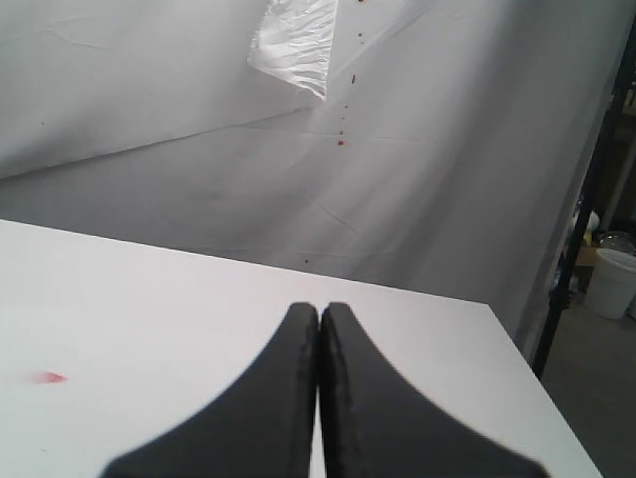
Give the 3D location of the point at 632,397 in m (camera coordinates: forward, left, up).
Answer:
(1.573, -0.931, -0.468)

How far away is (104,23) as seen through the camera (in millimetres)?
842

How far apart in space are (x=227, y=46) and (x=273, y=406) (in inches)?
34.68

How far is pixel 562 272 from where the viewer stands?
95.9 cm

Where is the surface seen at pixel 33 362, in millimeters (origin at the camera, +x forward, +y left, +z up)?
(440, 239, -103)

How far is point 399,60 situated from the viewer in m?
0.896

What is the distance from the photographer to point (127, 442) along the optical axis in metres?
0.381

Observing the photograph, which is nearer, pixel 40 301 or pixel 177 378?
pixel 177 378

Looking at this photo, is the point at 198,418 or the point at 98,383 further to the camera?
the point at 98,383

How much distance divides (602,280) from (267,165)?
1488 millimetres

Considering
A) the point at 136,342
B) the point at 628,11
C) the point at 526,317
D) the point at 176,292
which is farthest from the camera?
the point at 526,317

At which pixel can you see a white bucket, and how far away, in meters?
[617,280], 1.861 meters

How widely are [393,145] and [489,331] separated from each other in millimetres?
413

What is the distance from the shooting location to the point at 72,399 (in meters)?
0.410

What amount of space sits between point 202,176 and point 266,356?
0.886 m

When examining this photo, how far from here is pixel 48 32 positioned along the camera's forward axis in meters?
0.839

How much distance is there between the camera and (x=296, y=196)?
968 mm

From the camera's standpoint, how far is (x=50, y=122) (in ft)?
2.917
